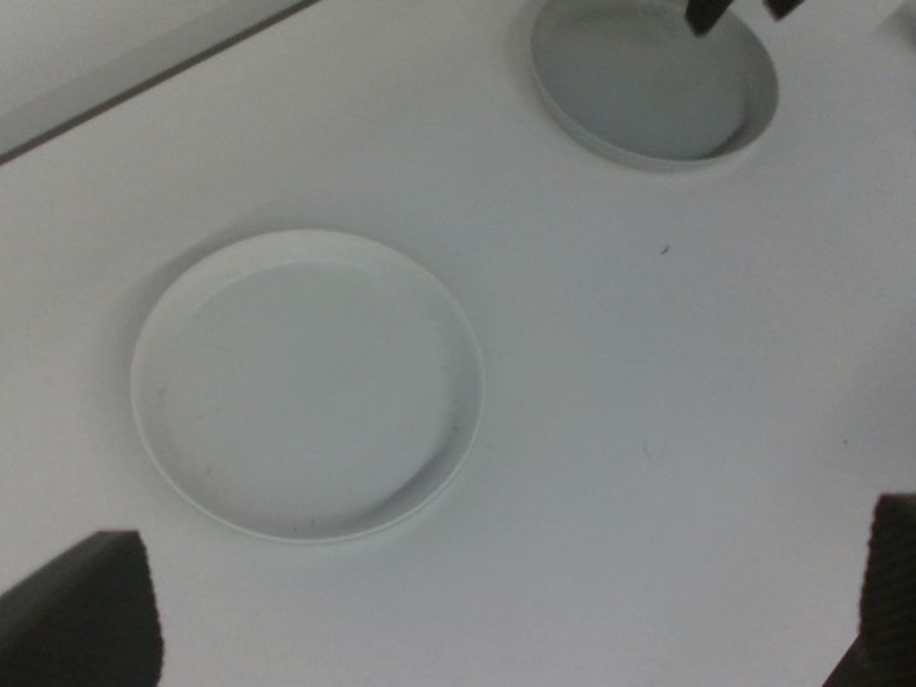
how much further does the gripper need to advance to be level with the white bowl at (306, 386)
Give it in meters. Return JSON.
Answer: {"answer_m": 0.365}
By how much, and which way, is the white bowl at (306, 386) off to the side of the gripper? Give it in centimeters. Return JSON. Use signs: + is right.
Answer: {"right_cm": -9.4}
